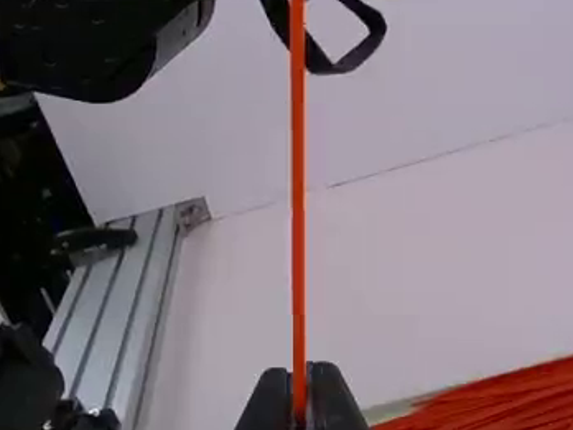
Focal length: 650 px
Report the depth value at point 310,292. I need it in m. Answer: Estimated at 0.686 metres.
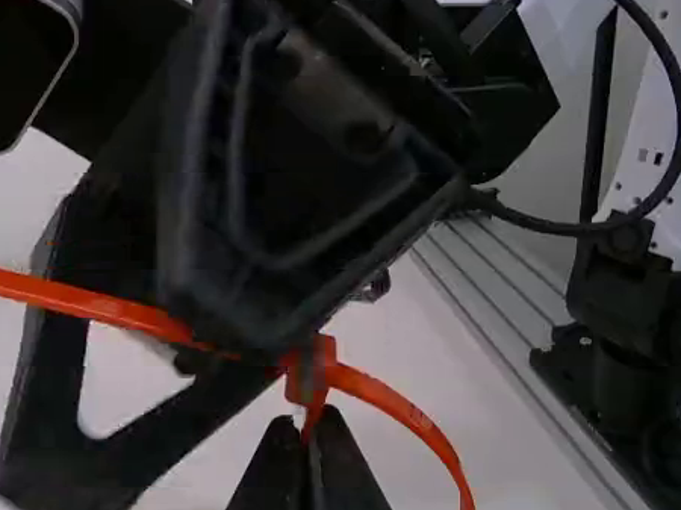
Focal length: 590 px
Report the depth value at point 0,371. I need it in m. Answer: Estimated at 0.654 metres.
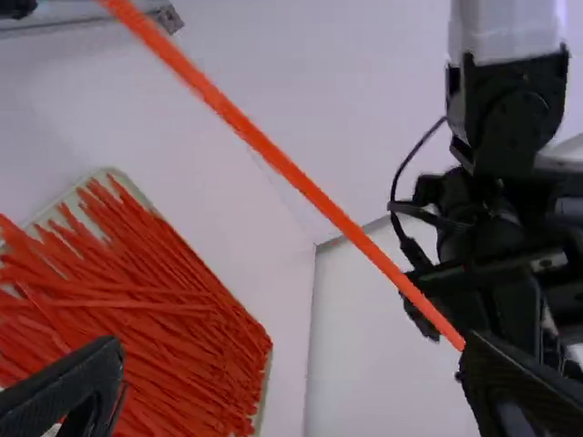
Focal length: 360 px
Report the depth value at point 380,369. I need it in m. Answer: Estimated at 0.629 metres.
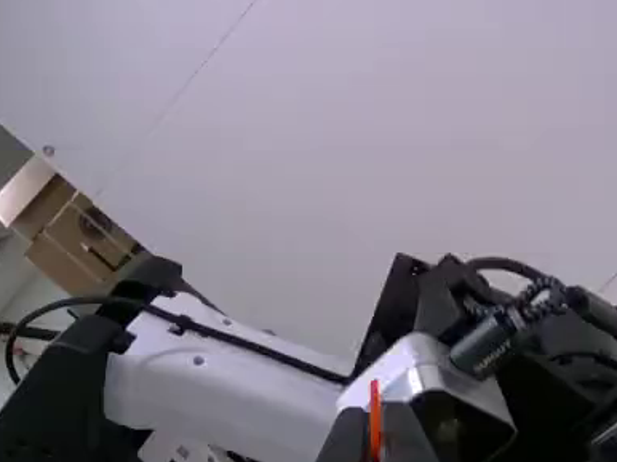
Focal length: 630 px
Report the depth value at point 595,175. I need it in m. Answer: Estimated at 0.787 metres.
